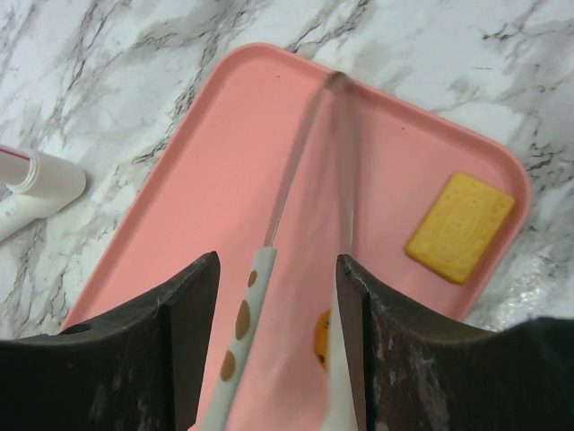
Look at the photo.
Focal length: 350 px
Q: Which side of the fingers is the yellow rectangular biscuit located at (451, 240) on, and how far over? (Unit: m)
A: Compared with the fingertips, the yellow rectangular biscuit located at (451, 240) sits off to the side by 0.095 m to the right.
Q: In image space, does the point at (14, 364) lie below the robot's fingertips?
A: Yes.
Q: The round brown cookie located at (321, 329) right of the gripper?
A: Yes
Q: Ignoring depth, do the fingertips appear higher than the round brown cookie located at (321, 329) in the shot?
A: Yes.
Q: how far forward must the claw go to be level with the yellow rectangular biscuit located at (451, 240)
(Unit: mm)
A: Only counting the approach direction, the yellow rectangular biscuit located at (451, 240) is forward of the fingertip plane by 34 mm.
